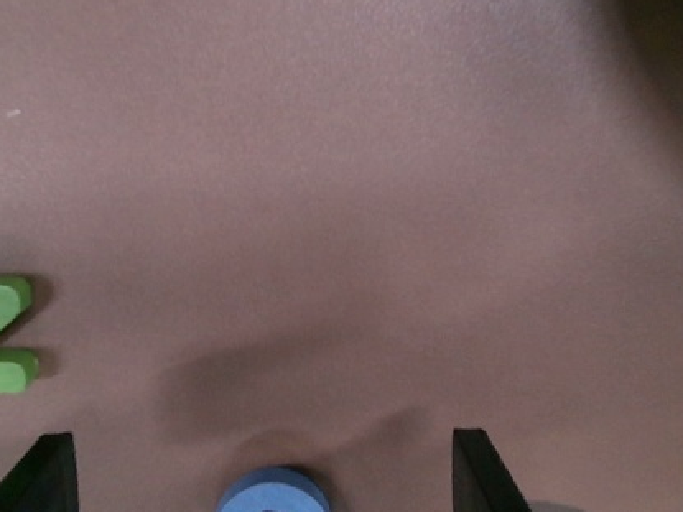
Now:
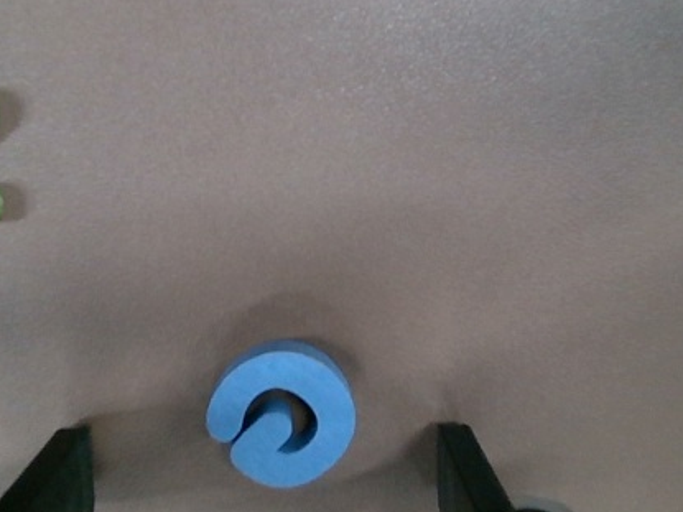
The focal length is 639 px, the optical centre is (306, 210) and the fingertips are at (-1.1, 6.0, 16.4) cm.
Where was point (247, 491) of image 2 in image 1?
out of view
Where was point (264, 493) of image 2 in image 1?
out of view
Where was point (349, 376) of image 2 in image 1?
[327, 494]
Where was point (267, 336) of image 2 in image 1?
[259, 464]
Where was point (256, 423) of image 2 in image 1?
out of view
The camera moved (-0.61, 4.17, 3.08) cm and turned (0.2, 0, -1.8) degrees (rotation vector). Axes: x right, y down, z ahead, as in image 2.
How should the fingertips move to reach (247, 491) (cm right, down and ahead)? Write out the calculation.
In image 1: out of view, so can't triangulate
Estimated depth ≈ 15.0 cm
Right of the camera = (x − centre x) × depth / focal length = (247 − 306) × 15.0 / 639 = -1.4 cm
Down from the camera = (y − centre y) × depth / focal length = (491 − 210) × 15.0 / 639 = 6.6 cm
Offset = (right, down, depth) − fingertips = (-1.4, 6.6, 15.0) − (-1.1, 6.0, 16.4) = (-0.3, 0.6, -1.4) cm
Would the fingertips close on that exact spot? yes
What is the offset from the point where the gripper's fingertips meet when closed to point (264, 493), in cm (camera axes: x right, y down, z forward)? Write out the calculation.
In image 1: out of view, so can't triangulate
Estimated depth ≈ 15.0 cm
Right of the camera = (x − centre x) × depth / focal length = (264 − 306) × 15.0 / 639 = -1.0 cm
Down from the camera = (y − centre y) × depth / focal length = (493 − 210) × 15.0 / 639 = 6.6 cm
Offset = (right, down, depth) − fingertips = (-1.0, 6.6, 15.0) − (-1.1, 6.0, 16.4) = (0.1, 0.6, -1.4) cm
Would the fingertips close on that exact spot? yes
